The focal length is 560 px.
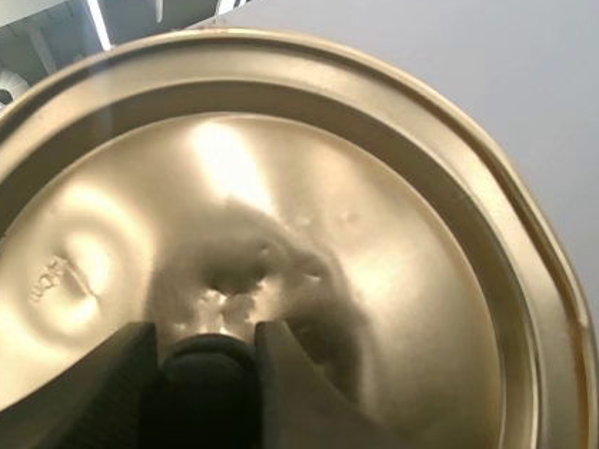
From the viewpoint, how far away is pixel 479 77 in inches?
17.12

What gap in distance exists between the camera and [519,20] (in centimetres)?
44.1

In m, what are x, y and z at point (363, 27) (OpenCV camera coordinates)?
(0.048, -0.147, 0.414)

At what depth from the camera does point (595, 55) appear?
45.3cm

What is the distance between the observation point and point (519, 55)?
0.441 m

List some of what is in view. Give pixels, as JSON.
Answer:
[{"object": "gold lid", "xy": [229, 210]}]

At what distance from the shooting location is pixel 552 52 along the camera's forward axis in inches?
17.56

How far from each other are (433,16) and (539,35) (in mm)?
88

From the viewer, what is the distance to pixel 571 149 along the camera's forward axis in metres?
0.448

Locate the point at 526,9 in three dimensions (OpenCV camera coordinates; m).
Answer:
(0.179, -0.171, 0.442)

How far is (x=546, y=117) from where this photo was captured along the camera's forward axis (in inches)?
17.58

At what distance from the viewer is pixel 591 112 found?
45.3cm
